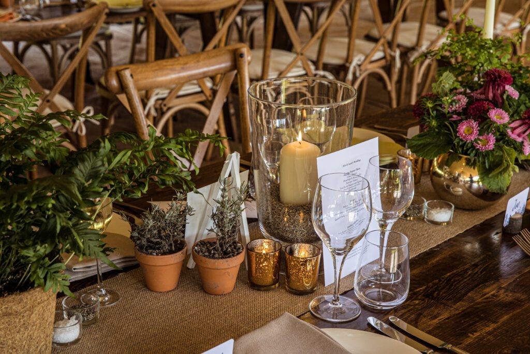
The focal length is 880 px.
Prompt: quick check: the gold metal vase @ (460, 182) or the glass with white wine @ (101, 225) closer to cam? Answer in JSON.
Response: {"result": "glass with white wine"}

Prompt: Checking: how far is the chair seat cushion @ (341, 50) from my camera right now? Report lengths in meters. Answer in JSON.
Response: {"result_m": 3.64}

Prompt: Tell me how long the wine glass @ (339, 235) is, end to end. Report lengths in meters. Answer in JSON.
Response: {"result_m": 0.21}

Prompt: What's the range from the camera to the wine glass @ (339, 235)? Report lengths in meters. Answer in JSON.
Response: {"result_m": 1.25}

